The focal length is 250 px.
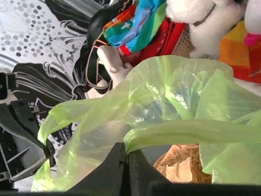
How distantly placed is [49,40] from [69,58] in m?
0.09

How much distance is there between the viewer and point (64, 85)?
2.998ft

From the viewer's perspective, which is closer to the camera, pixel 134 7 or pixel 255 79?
pixel 255 79

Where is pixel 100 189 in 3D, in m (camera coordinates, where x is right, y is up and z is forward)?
(-0.010, -0.030, 0.078)

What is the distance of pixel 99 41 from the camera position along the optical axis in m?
0.80

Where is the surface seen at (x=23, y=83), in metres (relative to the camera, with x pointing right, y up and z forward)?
(-0.363, 0.049, 0.835)

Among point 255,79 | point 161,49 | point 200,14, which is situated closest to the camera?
point 255,79

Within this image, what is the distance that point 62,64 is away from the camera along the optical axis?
912 millimetres

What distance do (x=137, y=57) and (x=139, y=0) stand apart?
0.598 feet

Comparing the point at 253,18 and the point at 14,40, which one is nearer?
the point at 253,18

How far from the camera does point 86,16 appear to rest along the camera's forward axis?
0.97m

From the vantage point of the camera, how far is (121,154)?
4.62 inches

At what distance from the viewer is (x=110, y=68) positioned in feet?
2.34

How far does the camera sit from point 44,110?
0.87 m

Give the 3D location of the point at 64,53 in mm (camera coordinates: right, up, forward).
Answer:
(-244, 161, 918)

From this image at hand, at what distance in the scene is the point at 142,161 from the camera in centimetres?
10.7

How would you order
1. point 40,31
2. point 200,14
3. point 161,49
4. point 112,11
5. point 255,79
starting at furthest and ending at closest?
point 40,31
point 112,11
point 161,49
point 200,14
point 255,79

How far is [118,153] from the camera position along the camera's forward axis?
11.8 cm

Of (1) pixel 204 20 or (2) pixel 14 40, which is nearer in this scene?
(1) pixel 204 20

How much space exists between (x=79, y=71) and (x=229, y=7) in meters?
0.57

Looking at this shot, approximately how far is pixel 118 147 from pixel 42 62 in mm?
818

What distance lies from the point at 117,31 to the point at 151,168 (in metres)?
0.71

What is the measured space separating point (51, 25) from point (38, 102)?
0.929 ft
